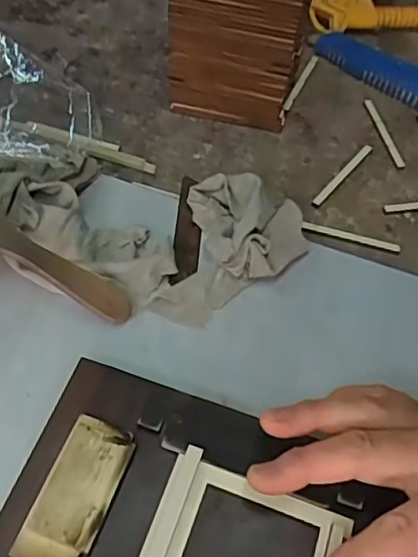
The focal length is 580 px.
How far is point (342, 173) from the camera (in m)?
0.442
